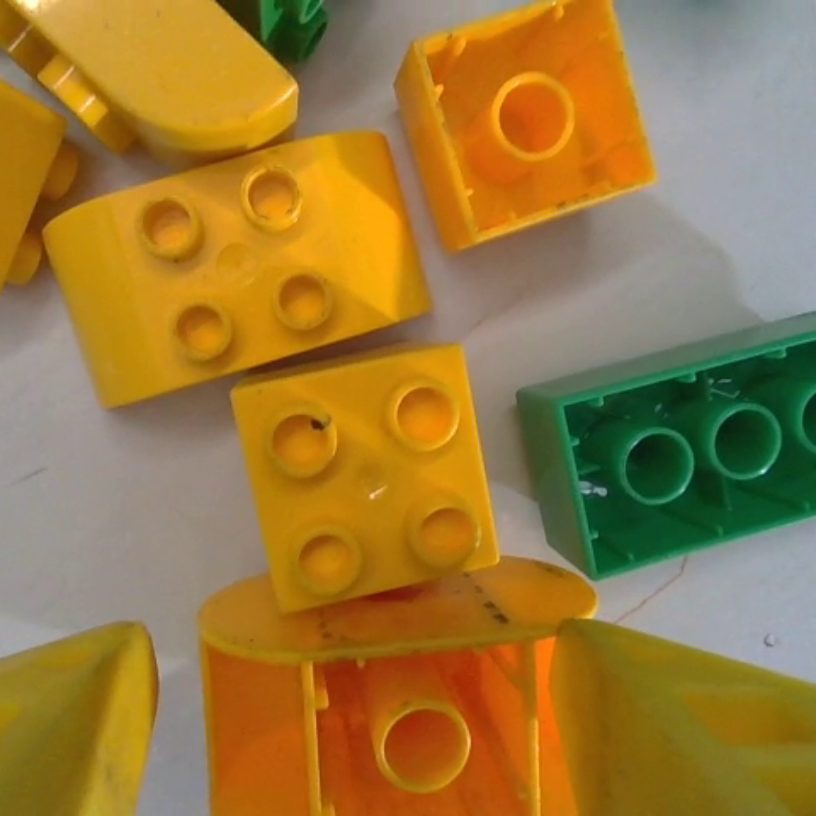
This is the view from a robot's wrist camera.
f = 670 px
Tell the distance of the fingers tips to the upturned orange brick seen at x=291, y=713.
1.1 centimetres

